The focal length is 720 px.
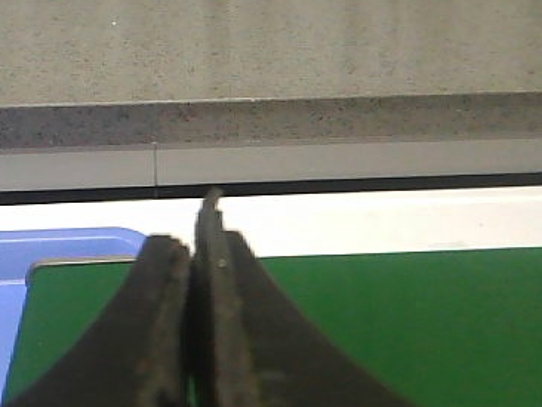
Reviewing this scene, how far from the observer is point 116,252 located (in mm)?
534

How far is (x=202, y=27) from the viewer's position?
73.1cm

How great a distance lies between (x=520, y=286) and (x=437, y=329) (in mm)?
65

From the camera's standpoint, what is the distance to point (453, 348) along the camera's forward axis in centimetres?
40.5

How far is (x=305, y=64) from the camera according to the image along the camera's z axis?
0.651m

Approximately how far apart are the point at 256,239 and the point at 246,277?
49.1 cm

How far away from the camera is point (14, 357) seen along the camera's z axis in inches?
15.11

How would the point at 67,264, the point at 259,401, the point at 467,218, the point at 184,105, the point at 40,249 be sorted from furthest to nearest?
the point at 467,218 → the point at 184,105 → the point at 40,249 → the point at 67,264 → the point at 259,401

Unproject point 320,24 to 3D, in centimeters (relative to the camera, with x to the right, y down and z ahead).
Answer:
(5.2, -18.4, 74.3)

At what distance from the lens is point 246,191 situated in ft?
2.115

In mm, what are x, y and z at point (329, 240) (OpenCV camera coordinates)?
(46, 29, 593)

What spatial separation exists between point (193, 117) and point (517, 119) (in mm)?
267

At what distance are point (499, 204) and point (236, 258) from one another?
1.872 feet

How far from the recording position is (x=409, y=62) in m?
0.655

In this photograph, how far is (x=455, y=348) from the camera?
405 millimetres

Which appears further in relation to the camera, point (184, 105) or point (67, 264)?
point (184, 105)

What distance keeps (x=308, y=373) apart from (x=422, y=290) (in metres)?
0.374

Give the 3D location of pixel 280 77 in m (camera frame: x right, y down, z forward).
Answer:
(0.009, -0.109, 0.626)

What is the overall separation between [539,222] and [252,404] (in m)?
0.587

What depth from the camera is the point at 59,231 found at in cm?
53.3

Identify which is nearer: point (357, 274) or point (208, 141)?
point (357, 274)

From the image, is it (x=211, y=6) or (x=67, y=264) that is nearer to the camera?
(x=67, y=264)

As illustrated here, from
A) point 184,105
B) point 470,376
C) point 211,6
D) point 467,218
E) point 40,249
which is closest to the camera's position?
point 470,376
